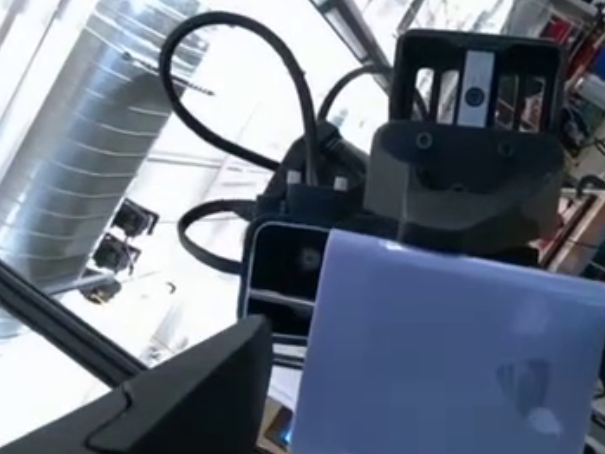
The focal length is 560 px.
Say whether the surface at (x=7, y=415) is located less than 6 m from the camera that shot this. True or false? True.
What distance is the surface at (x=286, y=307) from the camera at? 0.21 m.
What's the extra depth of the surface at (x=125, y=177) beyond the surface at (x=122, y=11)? 0.67 m.
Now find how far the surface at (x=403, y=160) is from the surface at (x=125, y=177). 3.04 m.
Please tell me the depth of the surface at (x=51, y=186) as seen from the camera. 2.66 m.
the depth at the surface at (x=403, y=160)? 0.17 m.
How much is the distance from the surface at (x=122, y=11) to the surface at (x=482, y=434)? 2.57 m.
